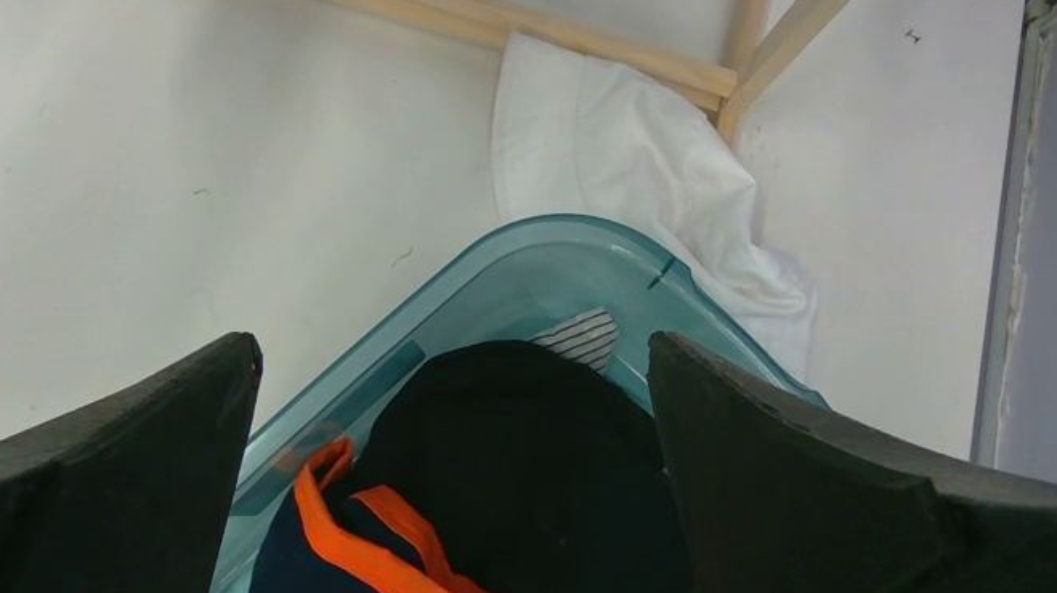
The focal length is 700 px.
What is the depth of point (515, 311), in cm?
38.8
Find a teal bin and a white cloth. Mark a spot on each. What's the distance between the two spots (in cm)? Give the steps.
Teal bin: pixel (552, 268), depth ≈ 36.7 cm
White cloth: pixel (613, 153), depth ≈ 42.5 cm
Difference in the image plane ≈ 8.4 cm
Depth difference = 42.5 - 36.7 = 5.8 cm
Straight-line distance = √(difference in the image plane² + depth difference²) = √(8.4² + 5.8²) = 10.2 cm
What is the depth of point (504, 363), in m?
0.365
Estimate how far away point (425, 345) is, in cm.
35.8
